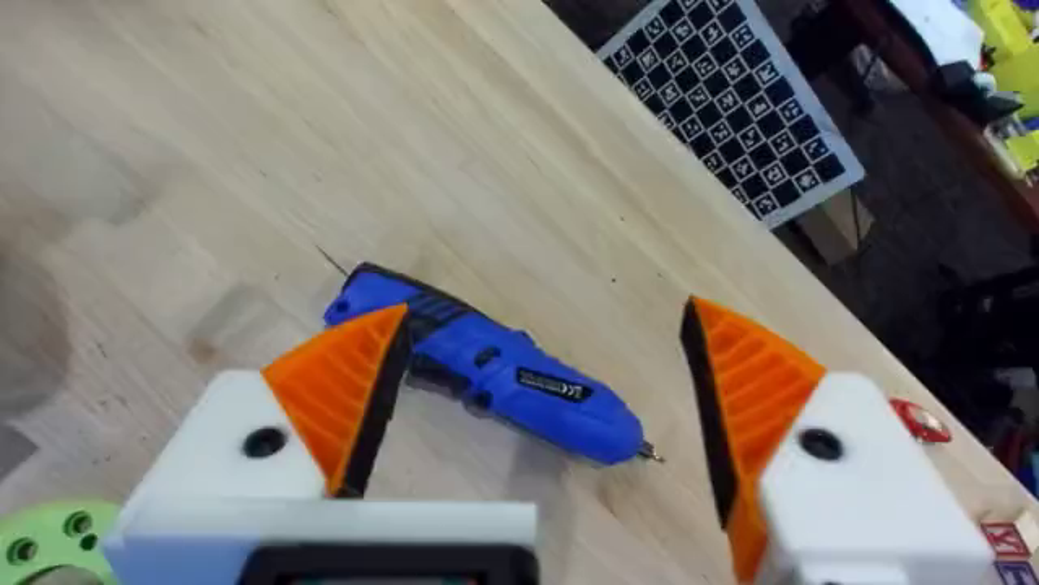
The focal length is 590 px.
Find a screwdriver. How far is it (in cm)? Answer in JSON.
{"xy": [486, 372], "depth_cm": 33.8}
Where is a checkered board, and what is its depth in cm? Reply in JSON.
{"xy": [726, 99], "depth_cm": 142.0}
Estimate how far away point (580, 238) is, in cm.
45.5
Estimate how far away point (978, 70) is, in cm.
108.5
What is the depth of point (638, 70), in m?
1.536
